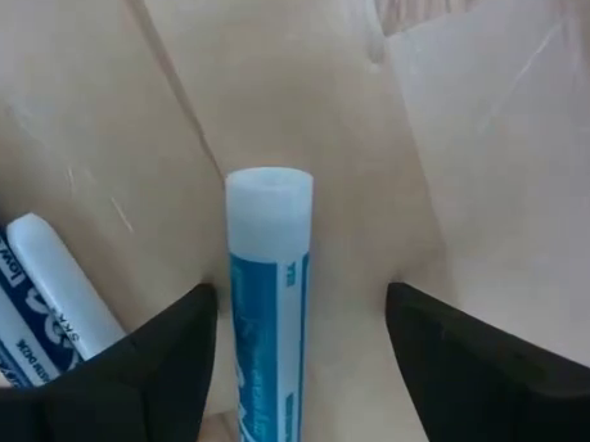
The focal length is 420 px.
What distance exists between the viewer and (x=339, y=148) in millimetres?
86

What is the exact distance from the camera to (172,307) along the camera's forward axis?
0.086 meters

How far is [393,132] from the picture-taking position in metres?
0.085

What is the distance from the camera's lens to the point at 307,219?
0.266 feet

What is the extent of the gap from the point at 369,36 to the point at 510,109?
0.105 feet

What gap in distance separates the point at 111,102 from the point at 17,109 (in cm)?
1.9

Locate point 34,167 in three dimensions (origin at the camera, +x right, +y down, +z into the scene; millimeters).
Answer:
(-54, -11, 82)

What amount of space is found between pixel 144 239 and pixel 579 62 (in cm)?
9.4

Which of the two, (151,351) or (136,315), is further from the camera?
(136,315)

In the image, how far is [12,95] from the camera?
0.077m

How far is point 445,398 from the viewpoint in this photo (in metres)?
0.080

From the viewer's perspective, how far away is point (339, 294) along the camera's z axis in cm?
9.7

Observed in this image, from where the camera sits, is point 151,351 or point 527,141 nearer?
point 151,351

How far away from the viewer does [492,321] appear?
103 millimetres

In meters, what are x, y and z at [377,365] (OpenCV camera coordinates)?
(0.020, 0.036, 0.105)

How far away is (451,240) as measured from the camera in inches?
3.73

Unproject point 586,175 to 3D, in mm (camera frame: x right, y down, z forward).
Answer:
(61, -10, 92)

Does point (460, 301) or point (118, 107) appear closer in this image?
point (118, 107)

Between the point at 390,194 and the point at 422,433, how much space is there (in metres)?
0.069

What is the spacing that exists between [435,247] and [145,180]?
0.064 m
